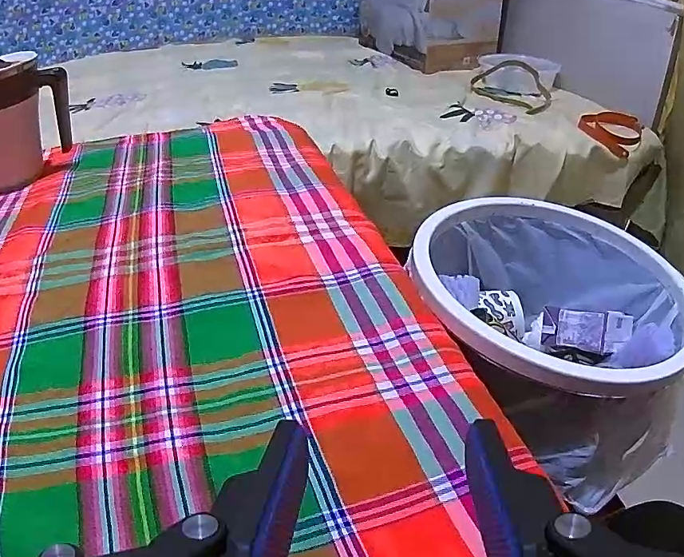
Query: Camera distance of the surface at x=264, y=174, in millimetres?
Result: 461
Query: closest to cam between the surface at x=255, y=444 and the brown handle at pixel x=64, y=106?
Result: surface at x=255, y=444
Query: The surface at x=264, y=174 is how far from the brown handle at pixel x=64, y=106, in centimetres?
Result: 23.3
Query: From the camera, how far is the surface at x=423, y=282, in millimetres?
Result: 327
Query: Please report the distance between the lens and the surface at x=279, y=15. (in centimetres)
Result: 146.1
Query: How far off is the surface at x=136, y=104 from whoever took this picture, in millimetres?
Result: 931
